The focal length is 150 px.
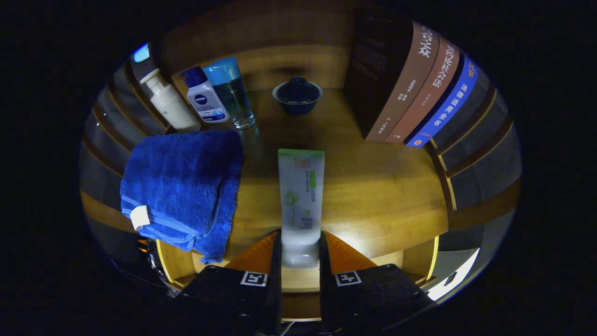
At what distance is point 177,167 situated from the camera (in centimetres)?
12.8

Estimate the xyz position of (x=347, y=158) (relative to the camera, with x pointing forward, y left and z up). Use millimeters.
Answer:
(202, -62, 25)

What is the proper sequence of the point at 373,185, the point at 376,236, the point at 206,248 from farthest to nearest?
the point at 373,185, the point at 376,236, the point at 206,248

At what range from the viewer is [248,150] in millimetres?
210

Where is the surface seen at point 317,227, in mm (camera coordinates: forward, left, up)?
(133, -14, -56)

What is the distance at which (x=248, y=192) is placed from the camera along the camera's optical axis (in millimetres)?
185

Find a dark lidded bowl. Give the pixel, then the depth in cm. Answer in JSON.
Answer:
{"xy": [297, 95], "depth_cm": 18.6}

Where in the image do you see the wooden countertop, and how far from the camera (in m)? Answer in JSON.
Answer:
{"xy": [373, 195], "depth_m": 0.180}

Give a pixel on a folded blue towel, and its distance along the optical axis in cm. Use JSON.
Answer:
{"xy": [182, 187], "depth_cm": 12.0}

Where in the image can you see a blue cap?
[195,77]

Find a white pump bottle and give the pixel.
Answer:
(170, 102)

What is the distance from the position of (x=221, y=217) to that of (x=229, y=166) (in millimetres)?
71

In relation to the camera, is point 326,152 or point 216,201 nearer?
point 216,201

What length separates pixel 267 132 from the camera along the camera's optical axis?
0.731 ft

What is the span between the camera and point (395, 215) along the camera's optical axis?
167mm

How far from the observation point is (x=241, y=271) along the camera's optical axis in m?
0.063

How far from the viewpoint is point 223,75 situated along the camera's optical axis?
0.385 ft

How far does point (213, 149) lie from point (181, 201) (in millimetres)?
73

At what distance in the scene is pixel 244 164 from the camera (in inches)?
7.93

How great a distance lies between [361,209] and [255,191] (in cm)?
13.5

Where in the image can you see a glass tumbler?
[233,94]

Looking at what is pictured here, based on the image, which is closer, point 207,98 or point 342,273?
point 342,273

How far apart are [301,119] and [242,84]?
11.4 cm
